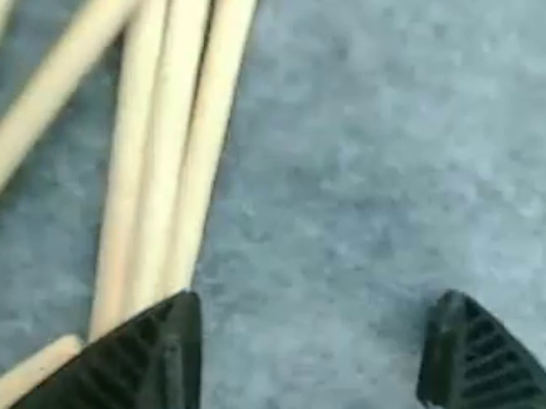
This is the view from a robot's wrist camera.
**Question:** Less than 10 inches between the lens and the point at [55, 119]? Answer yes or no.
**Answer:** Yes.

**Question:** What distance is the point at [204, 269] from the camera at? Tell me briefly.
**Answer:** Approximately 5.3 inches.

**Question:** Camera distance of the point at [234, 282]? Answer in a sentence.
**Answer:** The depth is 5.4 inches.

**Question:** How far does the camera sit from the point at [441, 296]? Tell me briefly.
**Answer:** Approximately 5.2 inches.

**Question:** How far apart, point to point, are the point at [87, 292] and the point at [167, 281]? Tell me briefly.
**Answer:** Estimated: 0.6 inches.

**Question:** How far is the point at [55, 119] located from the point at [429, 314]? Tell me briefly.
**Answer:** Roughly 3.0 inches in a straight line.

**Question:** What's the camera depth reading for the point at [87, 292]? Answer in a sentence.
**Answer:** That's 5.3 inches.

